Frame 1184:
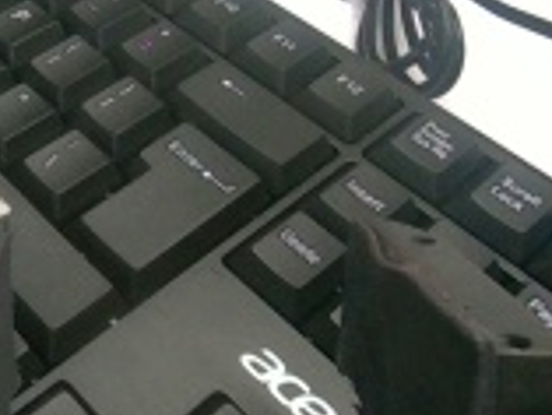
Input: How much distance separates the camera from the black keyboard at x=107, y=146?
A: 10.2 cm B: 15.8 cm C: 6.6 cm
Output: B: 15.8 cm
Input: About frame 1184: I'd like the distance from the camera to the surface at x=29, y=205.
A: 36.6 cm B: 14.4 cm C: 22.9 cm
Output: B: 14.4 cm
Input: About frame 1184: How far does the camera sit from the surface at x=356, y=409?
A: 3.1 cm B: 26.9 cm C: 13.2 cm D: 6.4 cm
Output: C: 13.2 cm
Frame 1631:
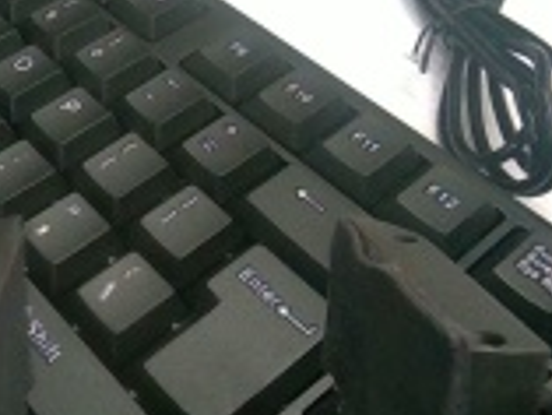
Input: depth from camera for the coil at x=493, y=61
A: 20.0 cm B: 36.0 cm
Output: A: 20.0 cm
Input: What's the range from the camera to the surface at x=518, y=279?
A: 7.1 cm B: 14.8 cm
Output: B: 14.8 cm
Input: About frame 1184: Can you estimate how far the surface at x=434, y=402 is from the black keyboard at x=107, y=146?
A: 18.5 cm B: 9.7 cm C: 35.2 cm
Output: B: 9.7 cm
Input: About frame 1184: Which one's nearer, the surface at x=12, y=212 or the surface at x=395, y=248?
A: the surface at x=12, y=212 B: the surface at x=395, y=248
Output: B: the surface at x=395, y=248
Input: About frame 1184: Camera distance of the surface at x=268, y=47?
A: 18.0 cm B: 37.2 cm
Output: A: 18.0 cm
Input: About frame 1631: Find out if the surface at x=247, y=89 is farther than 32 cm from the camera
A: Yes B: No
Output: B: No
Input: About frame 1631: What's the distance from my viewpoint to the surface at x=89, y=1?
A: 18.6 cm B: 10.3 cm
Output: A: 18.6 cm
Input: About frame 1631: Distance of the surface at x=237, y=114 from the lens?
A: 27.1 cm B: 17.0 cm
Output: B: 17.0 cm
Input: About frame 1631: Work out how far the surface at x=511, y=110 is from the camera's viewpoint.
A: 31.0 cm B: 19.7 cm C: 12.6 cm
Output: B: 19.7 cm
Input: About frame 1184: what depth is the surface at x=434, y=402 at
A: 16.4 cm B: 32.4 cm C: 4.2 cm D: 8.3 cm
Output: D: 8.3 cm
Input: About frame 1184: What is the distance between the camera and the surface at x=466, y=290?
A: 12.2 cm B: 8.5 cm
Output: B: 8.5 cm
